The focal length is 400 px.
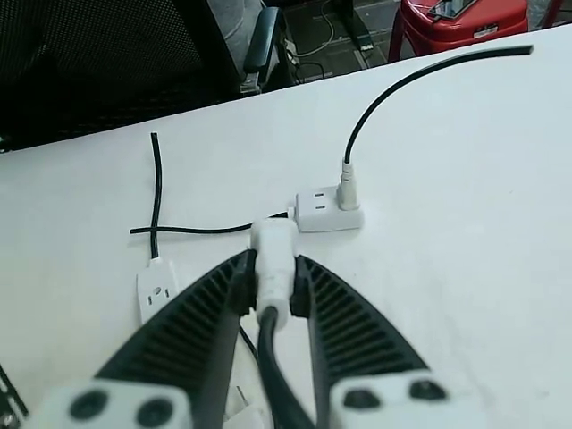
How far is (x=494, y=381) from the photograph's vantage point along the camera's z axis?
0.220 meters

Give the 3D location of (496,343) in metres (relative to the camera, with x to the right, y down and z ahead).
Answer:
(0.122, 0.076, 0.231)

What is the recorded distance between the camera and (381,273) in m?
0.271

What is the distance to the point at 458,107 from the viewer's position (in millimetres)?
350

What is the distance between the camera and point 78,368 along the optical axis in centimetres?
27.4

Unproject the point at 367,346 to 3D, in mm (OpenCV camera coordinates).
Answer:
(19, 31, 90)

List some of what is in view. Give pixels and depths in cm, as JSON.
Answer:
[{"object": "plug", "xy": [271, 237], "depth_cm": 13.8}]

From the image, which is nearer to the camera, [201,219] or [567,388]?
[567,388]

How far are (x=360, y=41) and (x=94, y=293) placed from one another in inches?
53.45

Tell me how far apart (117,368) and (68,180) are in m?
0.363

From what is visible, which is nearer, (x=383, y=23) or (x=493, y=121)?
(x=493, y=121)

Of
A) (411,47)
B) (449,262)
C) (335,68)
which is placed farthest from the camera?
(335,68)

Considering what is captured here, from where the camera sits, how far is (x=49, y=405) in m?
0.071

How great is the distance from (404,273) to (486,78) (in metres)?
0.214

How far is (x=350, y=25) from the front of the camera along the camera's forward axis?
58.97 inches

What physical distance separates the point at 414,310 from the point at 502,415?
6.9cm

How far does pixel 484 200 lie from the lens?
0.289 metres

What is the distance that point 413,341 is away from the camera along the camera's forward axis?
9.48 inches
